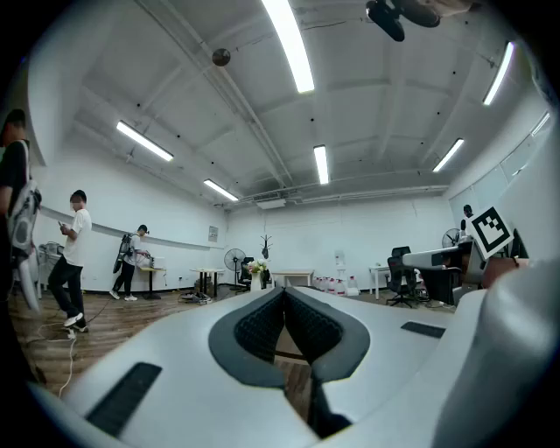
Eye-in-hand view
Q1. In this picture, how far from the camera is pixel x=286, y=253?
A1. around 13.0 feet

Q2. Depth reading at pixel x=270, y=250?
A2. around 13.7 feet

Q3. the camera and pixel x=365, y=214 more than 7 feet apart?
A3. yes

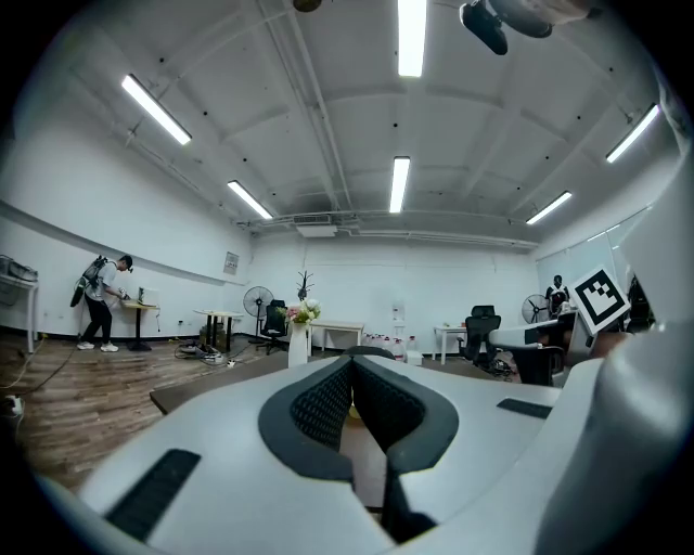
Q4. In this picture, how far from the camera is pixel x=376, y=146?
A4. around 7.2 feet

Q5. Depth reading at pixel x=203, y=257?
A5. around 9.2 feet

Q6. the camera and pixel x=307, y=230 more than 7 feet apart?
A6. yes

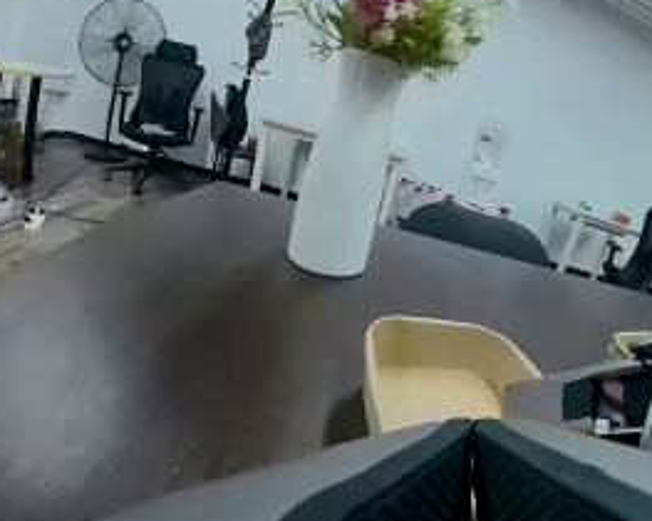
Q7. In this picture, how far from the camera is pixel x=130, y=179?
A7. around 9.7 feet

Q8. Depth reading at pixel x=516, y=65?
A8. around 8.8 feet

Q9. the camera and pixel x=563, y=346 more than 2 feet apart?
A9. no

